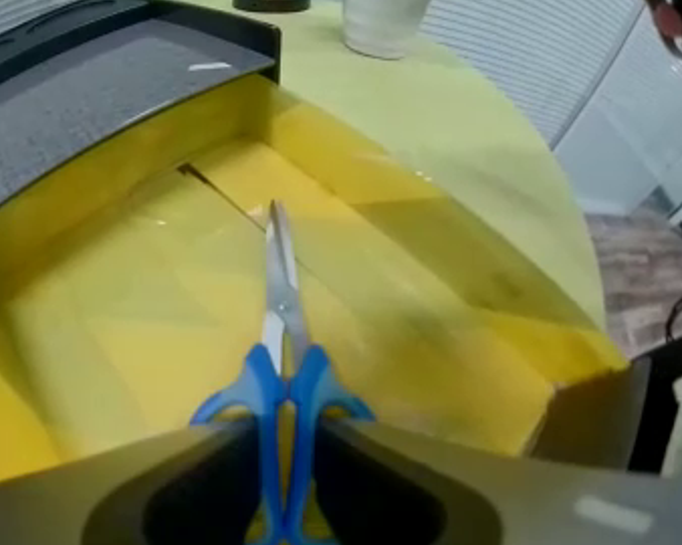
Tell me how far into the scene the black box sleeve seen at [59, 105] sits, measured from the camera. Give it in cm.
I'd estimate 9.9 cm.
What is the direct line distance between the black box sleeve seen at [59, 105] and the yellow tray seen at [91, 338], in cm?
Close to 12.0 cm.
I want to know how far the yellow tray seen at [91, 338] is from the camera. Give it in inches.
I'd say 4.0 in.
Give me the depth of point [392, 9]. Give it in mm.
Maybe 260 mm.
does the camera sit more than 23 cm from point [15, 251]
no
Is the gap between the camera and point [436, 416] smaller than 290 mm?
yes
